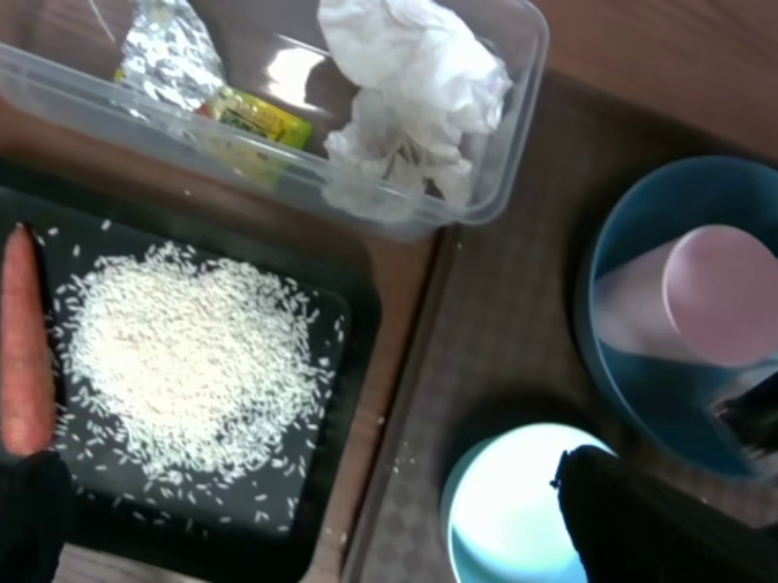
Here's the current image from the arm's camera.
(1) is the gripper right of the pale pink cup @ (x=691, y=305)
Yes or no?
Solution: No.
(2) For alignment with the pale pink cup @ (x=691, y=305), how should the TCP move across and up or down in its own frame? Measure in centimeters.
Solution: Right by 20 centimeters, down by 6 centimeters.
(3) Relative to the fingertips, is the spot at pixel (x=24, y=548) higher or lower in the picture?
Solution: Lower.
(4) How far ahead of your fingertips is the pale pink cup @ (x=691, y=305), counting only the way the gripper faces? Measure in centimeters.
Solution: About 18 centimeters.
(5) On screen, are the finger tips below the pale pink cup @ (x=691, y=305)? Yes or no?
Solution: Yes.
